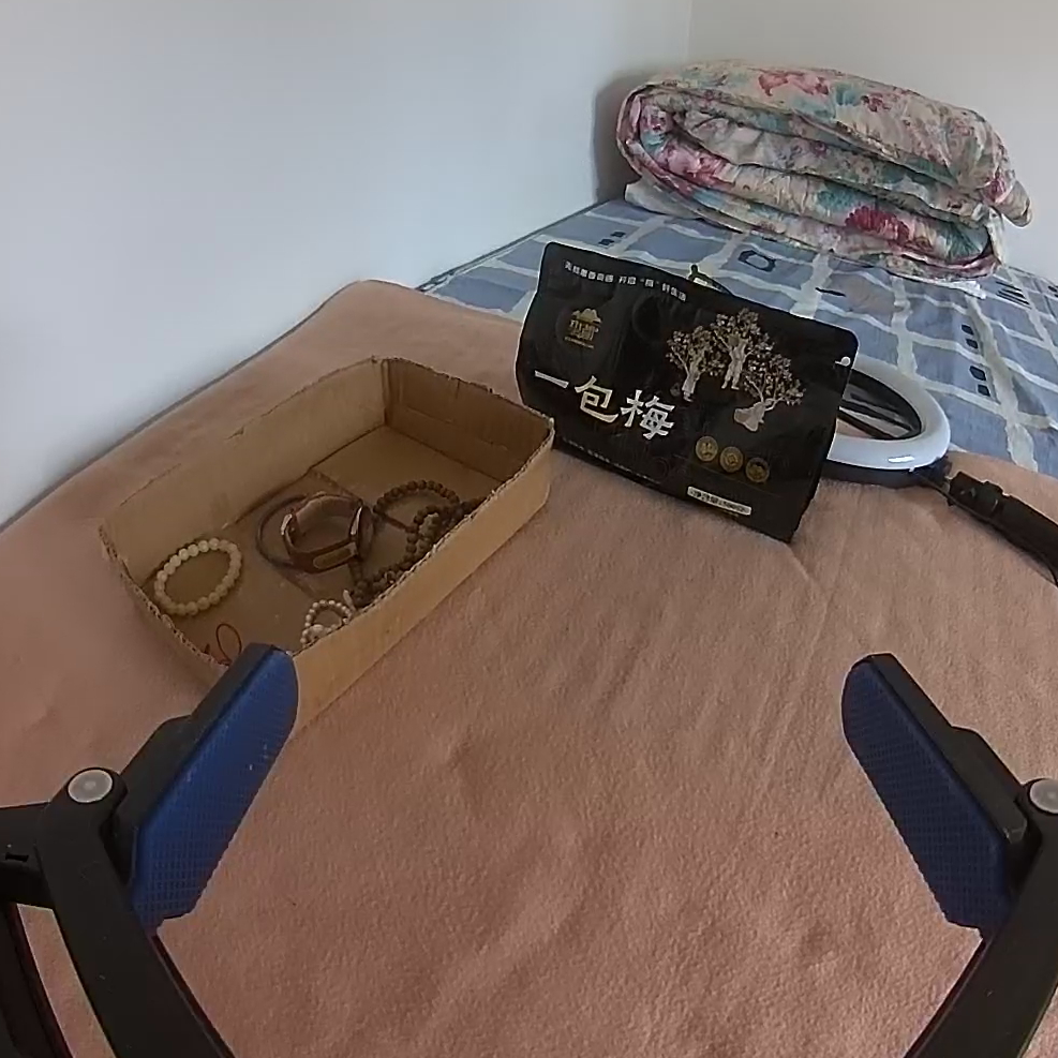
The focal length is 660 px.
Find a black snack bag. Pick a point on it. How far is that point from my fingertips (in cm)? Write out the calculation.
Where the fingertips would meet: at (567, 639), depth ≈ 12.9 cm
Black snack bag: at (683, 404), depth ≈ 45.0 cm
Forward = object depth - fingertip depth = 45.0 - 12.9 = 32.1 cm
Right of the fingertips ≈ 8.2 cm
Down from the fingertips ≈ -7.3 cm
Straight-line distance = √(forward² + right² + down²) = √(32.1² + 8.2² + (-7.3)²) = 33.9 cm
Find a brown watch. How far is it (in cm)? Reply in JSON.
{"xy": [326, 535], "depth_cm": 40.8}
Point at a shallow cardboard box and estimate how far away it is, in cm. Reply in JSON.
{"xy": [442, 560], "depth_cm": 34.4}
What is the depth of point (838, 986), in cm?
20.0
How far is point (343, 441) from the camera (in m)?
0.485
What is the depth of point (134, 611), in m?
0.344
